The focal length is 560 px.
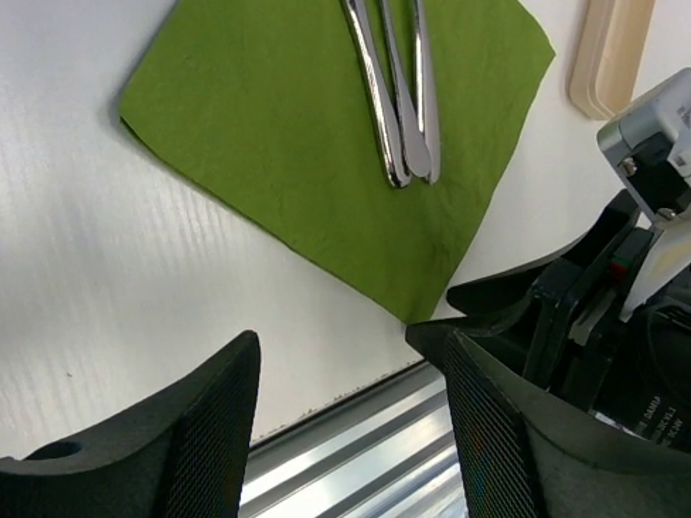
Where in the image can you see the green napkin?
(262,108)

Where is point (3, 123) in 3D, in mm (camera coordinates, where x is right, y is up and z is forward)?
(-110, 44, 183)

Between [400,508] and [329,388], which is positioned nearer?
[329,388]

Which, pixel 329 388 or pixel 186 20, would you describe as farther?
pixel 329 388

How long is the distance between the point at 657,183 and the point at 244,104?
156mm

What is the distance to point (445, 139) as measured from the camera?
30.3cm

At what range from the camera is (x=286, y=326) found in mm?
257

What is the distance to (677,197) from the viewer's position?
0.541ft

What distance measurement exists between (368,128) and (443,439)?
192 mm

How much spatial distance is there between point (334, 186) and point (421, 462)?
174 mm

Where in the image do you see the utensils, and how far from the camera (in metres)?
[391, 65], 0.274 metres

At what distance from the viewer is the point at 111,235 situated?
0.678 ft

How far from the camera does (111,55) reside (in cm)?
20.0

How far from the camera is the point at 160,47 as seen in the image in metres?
0.209

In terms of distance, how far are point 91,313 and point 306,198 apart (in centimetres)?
10.1

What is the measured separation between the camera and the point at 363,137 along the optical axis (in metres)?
0.270

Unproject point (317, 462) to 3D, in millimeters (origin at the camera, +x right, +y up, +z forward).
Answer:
(-14, -103, 278)

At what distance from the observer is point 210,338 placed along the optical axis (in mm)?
235

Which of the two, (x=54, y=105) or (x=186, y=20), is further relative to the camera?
(x=186, y=20)
